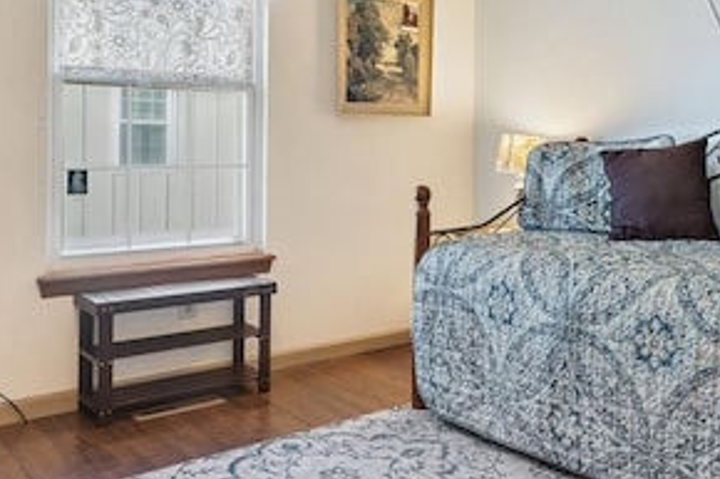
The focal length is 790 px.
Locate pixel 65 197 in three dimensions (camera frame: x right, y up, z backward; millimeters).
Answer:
(-1205, 194, -3504)

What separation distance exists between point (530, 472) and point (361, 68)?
7.45 feet

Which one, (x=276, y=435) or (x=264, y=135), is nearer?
(x=276, y=435)

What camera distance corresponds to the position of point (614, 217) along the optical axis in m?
3.06

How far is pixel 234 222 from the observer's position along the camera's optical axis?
3978 mm

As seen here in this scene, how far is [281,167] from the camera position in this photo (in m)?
3.97

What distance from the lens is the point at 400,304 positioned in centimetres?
447

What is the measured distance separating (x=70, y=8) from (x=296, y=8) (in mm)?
1039

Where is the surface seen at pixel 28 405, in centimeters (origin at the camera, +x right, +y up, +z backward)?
(-130, -64, -348)

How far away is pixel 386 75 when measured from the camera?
4208mm

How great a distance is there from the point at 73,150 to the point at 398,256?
1745mm

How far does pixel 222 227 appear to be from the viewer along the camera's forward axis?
155 inches

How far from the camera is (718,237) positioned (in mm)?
2930

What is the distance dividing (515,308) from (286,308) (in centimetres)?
164

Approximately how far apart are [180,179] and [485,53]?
1.85m

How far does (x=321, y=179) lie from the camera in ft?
13.5

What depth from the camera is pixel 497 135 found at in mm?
4440

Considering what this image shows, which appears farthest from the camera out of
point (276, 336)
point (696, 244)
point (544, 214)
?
point (276, 336)

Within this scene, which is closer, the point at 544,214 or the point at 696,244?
the point at 696,244

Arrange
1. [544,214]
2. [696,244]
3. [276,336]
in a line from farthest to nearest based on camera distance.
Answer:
[276,336] > [544,214] > [696,244]

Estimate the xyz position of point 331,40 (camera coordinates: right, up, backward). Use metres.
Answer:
(-0.14, 1.02, -4.02)

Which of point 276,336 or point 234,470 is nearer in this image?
point 234,470

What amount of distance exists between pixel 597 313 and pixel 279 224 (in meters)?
1.96
